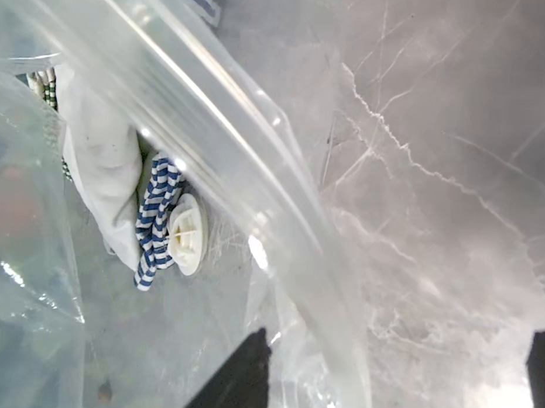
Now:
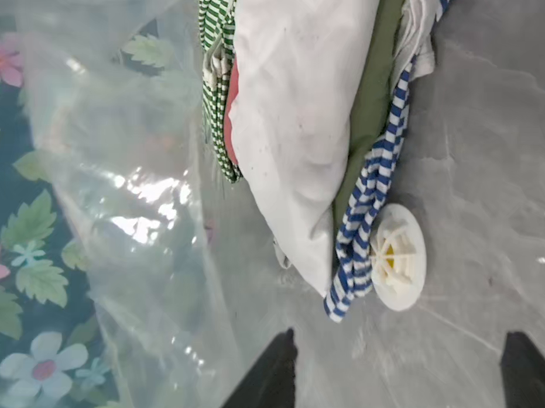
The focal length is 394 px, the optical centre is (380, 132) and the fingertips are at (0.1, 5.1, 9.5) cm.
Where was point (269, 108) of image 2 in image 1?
[71, 123]
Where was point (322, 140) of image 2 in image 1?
[108, 148]
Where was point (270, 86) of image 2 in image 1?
[72, 102]
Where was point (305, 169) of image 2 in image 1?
[99, 172]
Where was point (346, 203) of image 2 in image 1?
[142, 196]
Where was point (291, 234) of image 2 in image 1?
[102, 224]
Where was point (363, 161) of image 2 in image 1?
[152, 162]
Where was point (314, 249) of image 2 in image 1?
[121, 235]
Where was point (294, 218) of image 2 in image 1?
[99, 212]
